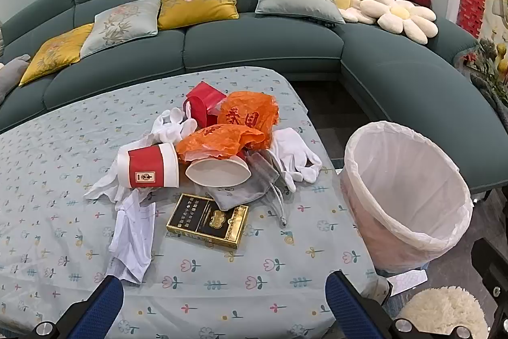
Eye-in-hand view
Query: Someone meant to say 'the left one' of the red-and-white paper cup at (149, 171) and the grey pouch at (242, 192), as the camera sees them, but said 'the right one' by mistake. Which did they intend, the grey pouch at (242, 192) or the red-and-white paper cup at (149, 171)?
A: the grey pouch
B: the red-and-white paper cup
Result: B
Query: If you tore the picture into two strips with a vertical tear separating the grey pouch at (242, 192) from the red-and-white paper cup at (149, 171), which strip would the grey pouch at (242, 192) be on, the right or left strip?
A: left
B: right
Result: B
